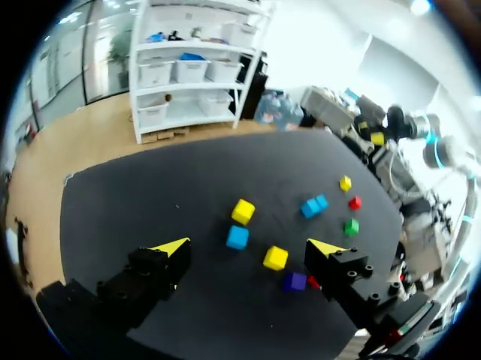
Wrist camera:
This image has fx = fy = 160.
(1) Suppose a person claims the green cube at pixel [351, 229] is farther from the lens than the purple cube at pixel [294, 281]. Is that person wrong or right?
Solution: right
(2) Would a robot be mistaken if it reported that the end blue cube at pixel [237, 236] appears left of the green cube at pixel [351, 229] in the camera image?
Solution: no
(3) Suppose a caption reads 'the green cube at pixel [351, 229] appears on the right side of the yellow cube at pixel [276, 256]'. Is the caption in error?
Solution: no
